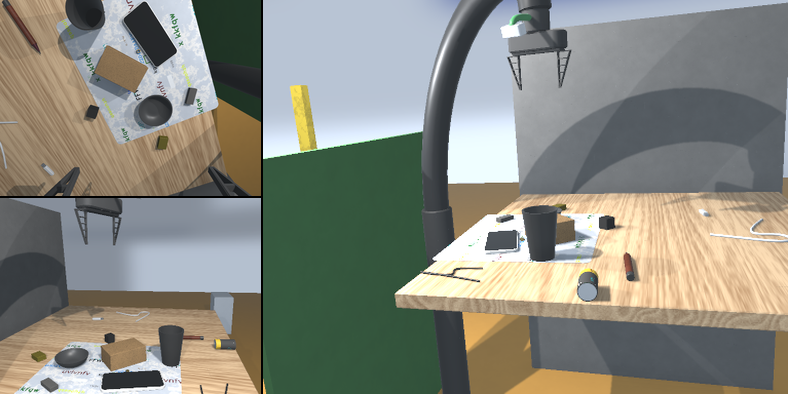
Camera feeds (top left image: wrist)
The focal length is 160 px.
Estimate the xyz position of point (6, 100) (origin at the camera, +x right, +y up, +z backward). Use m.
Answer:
(-0.358, -0.006, -0.469)

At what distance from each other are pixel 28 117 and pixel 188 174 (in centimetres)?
56.7

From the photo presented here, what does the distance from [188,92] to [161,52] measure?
0.459 ft

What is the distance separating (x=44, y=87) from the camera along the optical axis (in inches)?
18.05

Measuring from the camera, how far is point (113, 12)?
1.318 feet

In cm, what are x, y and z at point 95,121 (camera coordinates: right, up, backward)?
(-10.9, -7.2, -49.4)

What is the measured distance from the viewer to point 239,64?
30.23 inches

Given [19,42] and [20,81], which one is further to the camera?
[20,81]

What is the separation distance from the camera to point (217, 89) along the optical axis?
1093 mm

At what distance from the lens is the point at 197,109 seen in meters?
0.49

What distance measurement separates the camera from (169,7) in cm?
40.0

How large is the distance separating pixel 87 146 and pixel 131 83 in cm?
26.7

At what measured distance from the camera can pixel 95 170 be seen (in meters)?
0.55

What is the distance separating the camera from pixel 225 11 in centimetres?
73.1

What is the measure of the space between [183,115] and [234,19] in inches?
20.82

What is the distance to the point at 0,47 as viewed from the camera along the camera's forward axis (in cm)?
42.4

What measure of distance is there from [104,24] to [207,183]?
0.64 m

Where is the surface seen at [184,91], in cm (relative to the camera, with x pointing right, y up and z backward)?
(16.0, 1.8, -46.8)

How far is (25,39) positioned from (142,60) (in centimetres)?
30.8
